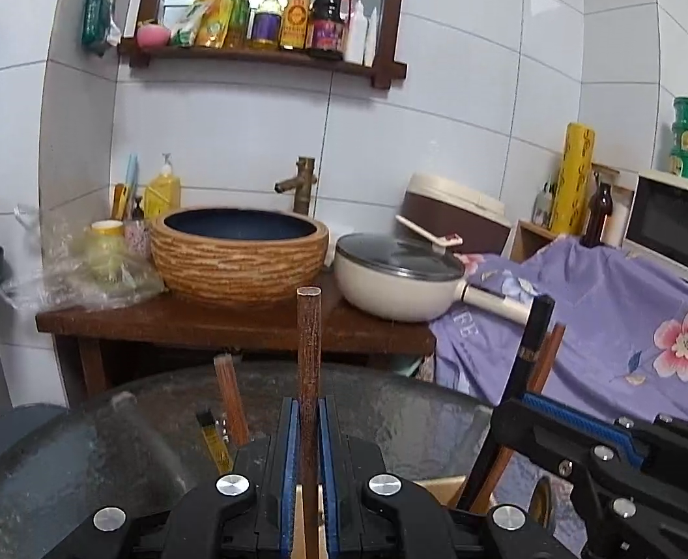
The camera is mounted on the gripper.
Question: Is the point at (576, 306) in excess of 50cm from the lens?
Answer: yes

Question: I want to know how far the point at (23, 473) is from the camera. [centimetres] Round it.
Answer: Looks like 28cm.

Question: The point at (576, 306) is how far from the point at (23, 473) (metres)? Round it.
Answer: Straight line: 1.10m.

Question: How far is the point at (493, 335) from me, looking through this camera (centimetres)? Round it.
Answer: It's about 79cm away.

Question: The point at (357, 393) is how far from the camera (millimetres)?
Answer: Maybe 566mm.

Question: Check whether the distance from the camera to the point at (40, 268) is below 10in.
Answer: no

